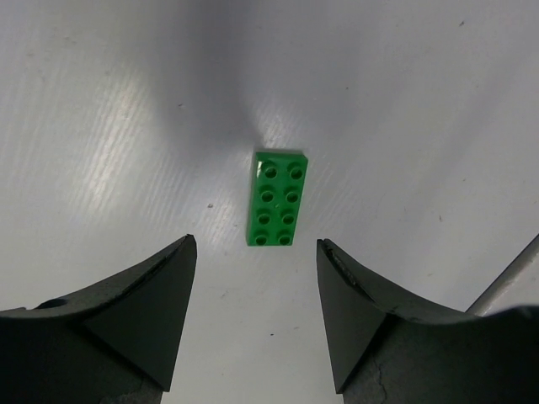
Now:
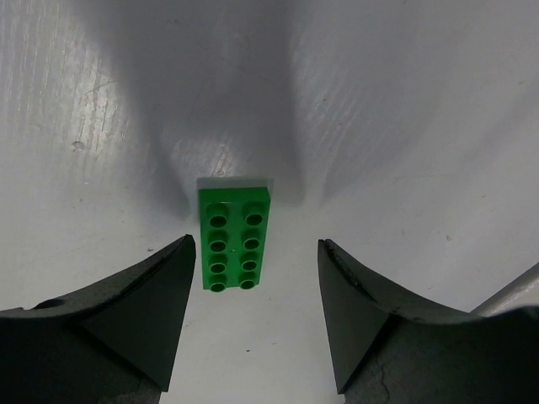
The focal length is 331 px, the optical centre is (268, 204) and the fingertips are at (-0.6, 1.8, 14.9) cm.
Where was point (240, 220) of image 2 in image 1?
[284, 177]
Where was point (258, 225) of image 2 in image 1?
[299, 179]
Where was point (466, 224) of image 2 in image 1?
[453, 206]
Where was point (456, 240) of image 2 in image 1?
[447, 222]
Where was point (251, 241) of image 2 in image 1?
[292, 195]
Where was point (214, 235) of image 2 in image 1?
[264, 186]
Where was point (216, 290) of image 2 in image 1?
[260, 244]
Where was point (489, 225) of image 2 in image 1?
[473, 209]
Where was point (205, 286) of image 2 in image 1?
[250, 241]
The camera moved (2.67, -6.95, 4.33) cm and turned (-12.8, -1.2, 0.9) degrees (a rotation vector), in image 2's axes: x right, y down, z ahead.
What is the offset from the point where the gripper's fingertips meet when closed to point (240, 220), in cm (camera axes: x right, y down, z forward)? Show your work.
Same point in image 1: (284, 177)
Lens distortion: small
Without the rotation = (284, 177) rotated by (12.8, 1.2, -0.9) degrees = (291, 99)
Shift in y = 99 - 220 = -121 px
Pixels from centre = 99 - 204 = -105 px
Depth = (focal length * move down - pixels from centre * move ahead) / shift = (331 * (-6.95) - (-105) * 4.33) / (-121) = (-2300.45 - (-454.65)) / (-121) = -1845.8 / (-121) = 15.3 cm
Right of the camera = (x - centre x) * depth / focal length = (240 - 268) * 15.3 / 331 = -1.3 cm
Down from the camera = (y - centre y) * depth / focal length = (220 - 204) * 15.3 / 331 = 0.7 cm
From the fingertips = (right, down, depth) - fingertips = (-1.3, 0.7, 15.3) - (-0.6, 1.8, 14.9) = (-0.7, -1.1, 0.4) cm
Between the fingers? maybe
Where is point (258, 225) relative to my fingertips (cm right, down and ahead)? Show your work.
Same point in image 1: (299, 179)
Lens distortion: small
Without the rotation = (299, 179) rotated by (12.8, 1.2, -0.9) degrees = (307, 101)
Shift in y = 101 - 225 = -124 px
Pixels from centre = 101 - 204 = -103 px
Depth = (focal length * move down - pixels from centre * move ahead) / shift = (331 * (-6.95) - (-103) * 4.33) / (-124) = (-2300.45 - (-445.99)) / (-124) = -1854.46 / (-124) = 15.0 cm
Right of the camera = (x - centre x) * depth / focal length = (258 - 268) * 15.0 / 331 = -0.5 cm
Down from the camera = (y - centre y) * depth / focal length = (225 - 204) * 15.0 / 331 = 1.0 cm
From the fingertips = (right, down, depth) - fingertips = (-0.5, 1.0, 15.0) - (-0.6, 1.8, 14.9) = (0.1, -0.8, 0.1) cm
Between the fingers? maybe
